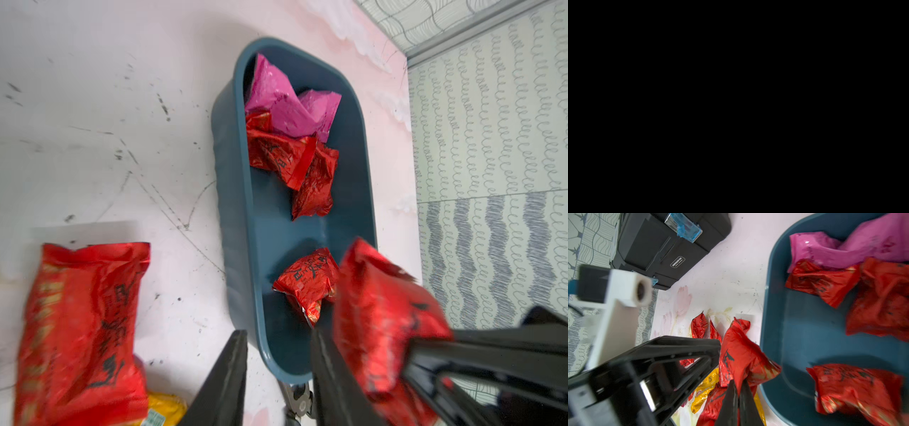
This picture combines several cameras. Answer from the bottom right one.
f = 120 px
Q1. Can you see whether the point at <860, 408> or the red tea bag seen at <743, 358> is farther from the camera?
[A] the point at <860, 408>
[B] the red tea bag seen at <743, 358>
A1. [A] the point at <860, 408>

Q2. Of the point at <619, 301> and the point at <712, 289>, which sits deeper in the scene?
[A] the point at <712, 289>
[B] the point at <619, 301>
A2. [A] the point at <712, 289>

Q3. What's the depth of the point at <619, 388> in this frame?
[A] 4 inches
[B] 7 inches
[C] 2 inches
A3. [A] 4 inches

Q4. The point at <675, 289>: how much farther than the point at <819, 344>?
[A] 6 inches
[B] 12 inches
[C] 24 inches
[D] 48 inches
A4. [B] 12 inches

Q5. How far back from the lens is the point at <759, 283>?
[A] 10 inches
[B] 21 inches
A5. [A] 10 inches

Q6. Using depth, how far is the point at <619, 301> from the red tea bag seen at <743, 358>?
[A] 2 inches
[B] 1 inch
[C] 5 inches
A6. [C] 5 inches

